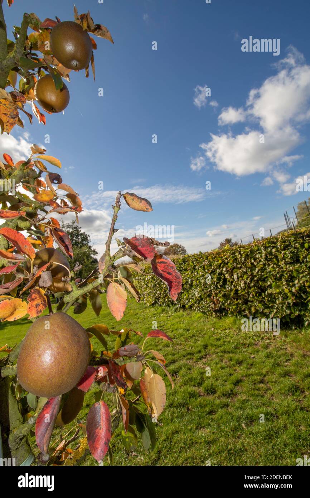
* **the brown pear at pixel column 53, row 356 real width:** 2.7 inches
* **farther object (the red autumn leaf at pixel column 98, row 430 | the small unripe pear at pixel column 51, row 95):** the small unripe pear
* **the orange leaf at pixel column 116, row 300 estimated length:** 1.7 inches
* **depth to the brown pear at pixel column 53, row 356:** 11.0 inches
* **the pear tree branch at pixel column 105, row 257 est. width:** 0.5 inches
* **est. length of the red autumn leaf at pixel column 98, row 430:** 2.9 inches
